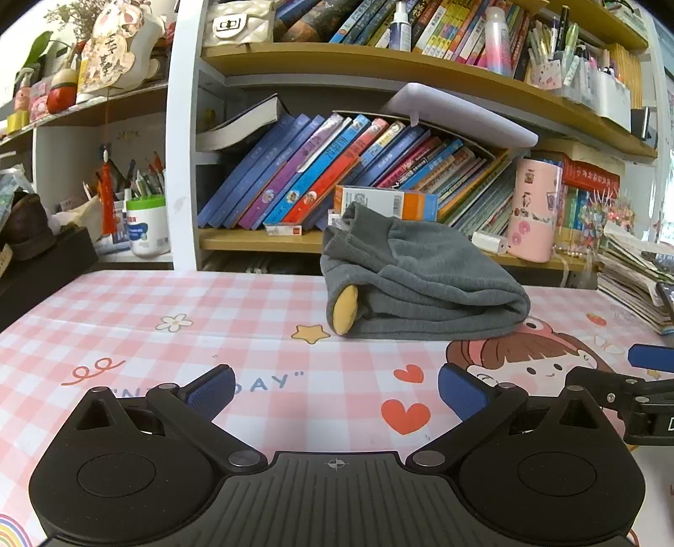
(1) Could you check which is nearer to the camera, the spot at (342, 152) or the spot at (159, 131)?
Solution: the spot at (342, 152)
(2) Could you check which is nearer to the camera, the spot at (236, 44) or the spot at (291, 81)?
Solution: the spot at (236, 44)
(3) Could you check which is nearer to the camera, the spot at (152, 216) or the spot at (420, 247)?
Solution: the spot at (420, 247)
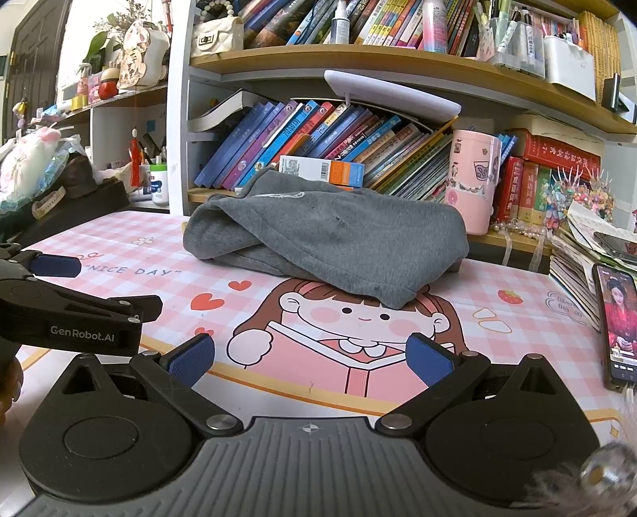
(4) Could you check which is nearer to the camera, the spot at (499, 82) or the spot at (219, 59)?
Solution: the spot at (499, 82)
(5) Could you check which is nearer to the camera, the spot at (170, 172) or the spot at (361, 372)?
Solution: the spot at (361, 372)
(6) Could you check which is nearer to the camera, the spot at (523, 264) or the spot at (395, 231)?
Solution: the spot at (395, 231)
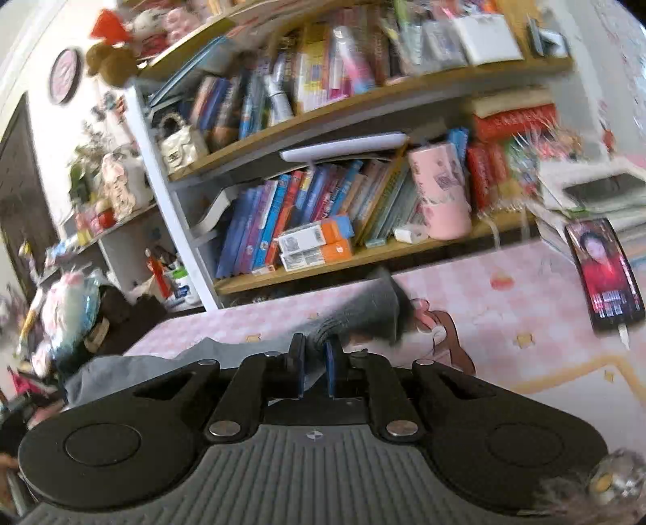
(7) Could you check which is nearer to the camera, the spot at (258, 51) or the spot at (120, 336)?
Solution: the spot at (258, 51)
(8) Could you check which is nearer to the camera, the spot at (214, 148) or the spot at (545, 199)?
Solution: the spot at (545, 199)
(9) Could you check which is nearer to the camera, the spot at (80, 209) or the spot at (292, 38)?
Solution: the spot at (292, 38)
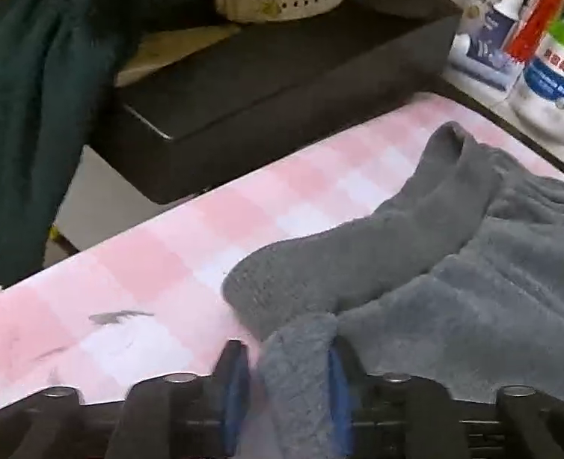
(10) Could you check which is nearer to the camera, the spot at (135, 343) or the spot at (425, 235)?
Solution: the spot at (135, 343)
(11) Could you check which is nearer to the camera, the spot at (490, 257) or the spot at (203, 362)?
Solution: the spot at (203, 362)
